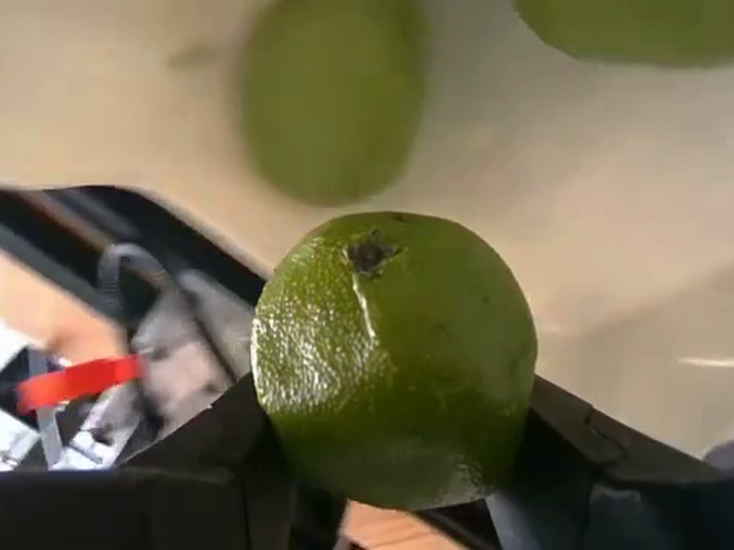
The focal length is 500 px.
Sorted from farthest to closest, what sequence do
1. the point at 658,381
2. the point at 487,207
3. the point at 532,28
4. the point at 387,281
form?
1. the point at 658,381
2. the point at 487,207
3. the point at 532,28
4. the point at 387,281

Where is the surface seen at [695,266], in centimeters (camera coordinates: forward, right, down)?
(15.9, 10.2, -0.3)

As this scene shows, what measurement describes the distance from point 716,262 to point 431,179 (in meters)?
0.090

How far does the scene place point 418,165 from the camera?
0.159 m

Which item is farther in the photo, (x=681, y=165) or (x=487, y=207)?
(x=487, y=207)

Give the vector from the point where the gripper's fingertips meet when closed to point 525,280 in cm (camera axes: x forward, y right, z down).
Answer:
(6.9, 5.2, -1.8)

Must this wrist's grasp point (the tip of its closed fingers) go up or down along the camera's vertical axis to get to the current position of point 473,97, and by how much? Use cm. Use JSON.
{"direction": "up", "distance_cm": 7.0}

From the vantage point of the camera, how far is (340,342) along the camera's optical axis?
67 millimetres

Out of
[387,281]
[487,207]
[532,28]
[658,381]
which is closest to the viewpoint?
[387,281]

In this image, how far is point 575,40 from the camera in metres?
0.126

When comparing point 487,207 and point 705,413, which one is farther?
point 705,413

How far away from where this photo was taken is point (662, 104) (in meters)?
0.131

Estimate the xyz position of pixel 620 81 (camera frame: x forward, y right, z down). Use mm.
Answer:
(131, 65, -50)

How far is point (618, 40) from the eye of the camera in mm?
124

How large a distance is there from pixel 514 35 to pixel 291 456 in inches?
4.54

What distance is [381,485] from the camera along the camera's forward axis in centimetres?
7.1

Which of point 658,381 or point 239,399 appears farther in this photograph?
point 658,381

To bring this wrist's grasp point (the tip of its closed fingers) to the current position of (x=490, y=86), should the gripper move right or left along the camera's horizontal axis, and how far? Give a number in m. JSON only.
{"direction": "right", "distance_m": 0.030}

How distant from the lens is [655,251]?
0.521 feet

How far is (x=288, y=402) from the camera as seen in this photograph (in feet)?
0.232

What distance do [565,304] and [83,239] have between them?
0.205 metres

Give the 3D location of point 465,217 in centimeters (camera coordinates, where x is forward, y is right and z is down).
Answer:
(16.7, 3.2, -1.9)

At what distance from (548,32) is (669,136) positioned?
0.143ft

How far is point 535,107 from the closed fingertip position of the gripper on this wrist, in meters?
0.084

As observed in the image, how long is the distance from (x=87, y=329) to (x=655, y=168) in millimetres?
286

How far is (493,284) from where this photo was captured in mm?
73

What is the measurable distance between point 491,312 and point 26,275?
28.1cm
